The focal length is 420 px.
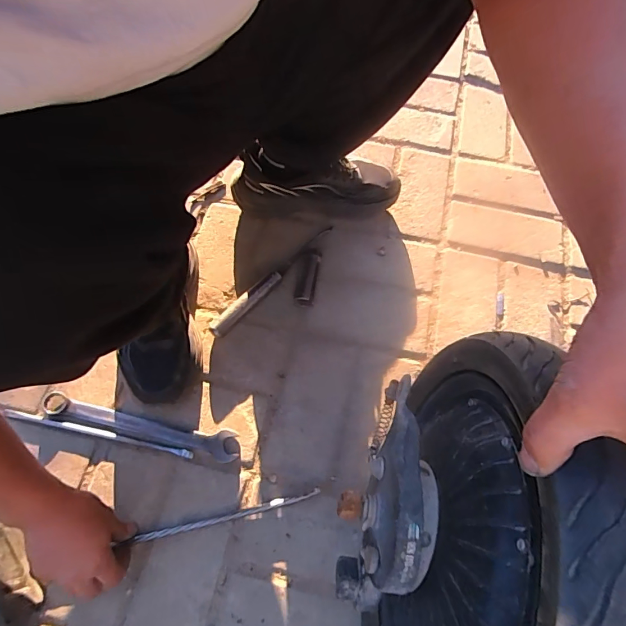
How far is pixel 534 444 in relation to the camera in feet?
0.735

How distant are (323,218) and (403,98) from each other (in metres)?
0.233

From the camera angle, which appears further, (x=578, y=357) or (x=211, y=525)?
(x=211, y=525)

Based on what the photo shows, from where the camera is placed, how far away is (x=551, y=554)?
22.2 cm

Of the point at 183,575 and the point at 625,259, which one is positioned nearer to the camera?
the point at 625,259

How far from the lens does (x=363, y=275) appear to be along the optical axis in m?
0.656

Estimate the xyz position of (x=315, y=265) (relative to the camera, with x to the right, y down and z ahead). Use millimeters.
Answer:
(4, -72, 634)

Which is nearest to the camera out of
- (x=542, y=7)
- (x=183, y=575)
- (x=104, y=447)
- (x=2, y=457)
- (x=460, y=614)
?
(x=542, y=7)

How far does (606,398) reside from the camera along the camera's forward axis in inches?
7.61

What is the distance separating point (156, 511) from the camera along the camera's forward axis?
0.518 meters

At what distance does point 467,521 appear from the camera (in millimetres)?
301

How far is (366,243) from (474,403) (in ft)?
1.209

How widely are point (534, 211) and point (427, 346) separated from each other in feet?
1.058

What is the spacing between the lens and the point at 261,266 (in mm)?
647

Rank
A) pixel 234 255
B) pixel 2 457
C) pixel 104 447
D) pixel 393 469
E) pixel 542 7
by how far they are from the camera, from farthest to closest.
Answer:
1. pixel 234 255
2. pixel 104 447
3. pixel 2 457
4. pixel 393 469
5. pixel 542 7

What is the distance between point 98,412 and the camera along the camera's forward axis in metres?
0.560

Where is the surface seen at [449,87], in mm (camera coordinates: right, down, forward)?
(274, -450, 815)

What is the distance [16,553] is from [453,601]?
0.479 meters

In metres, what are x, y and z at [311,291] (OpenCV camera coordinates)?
(-0.002, -0.033, 0.621)

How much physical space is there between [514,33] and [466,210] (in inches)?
18.17

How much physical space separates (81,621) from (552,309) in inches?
28.77

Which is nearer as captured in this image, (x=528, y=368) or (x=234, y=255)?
(x=528, y=368)

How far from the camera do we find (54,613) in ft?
1.570
